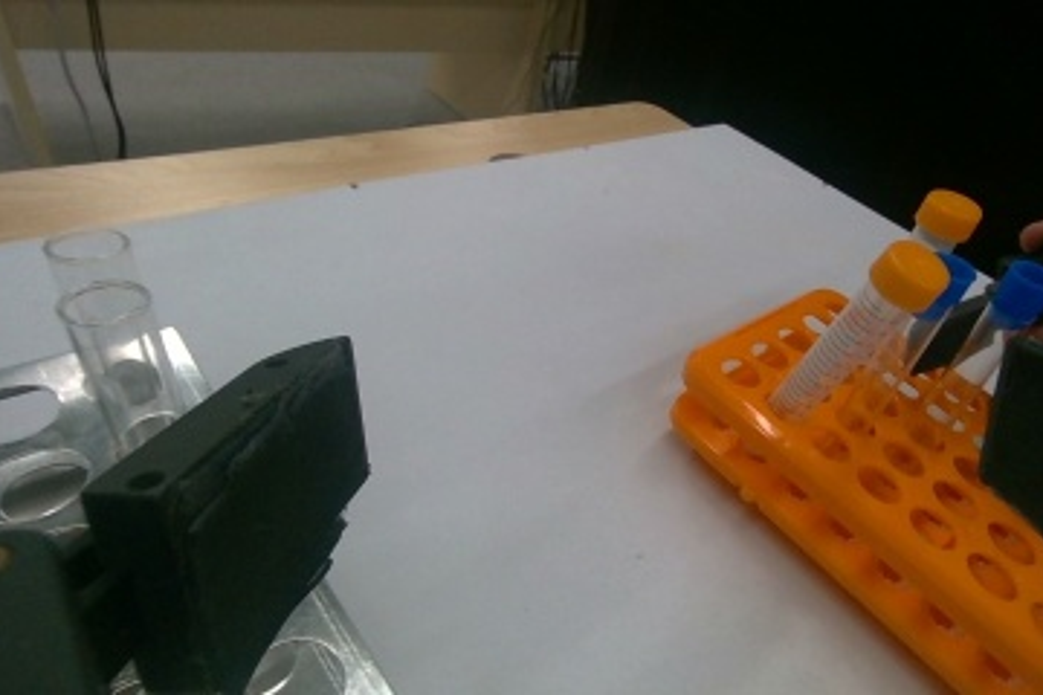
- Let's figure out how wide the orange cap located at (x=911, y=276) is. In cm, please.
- Approximately 1.9 centimetres.
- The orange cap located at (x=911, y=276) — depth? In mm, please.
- Approximately 185 millimetres.
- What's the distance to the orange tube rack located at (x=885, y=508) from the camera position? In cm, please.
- Approximately 22.2 centimetres.
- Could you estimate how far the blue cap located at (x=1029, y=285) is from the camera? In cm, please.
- Approximately 20.1 centimetres.
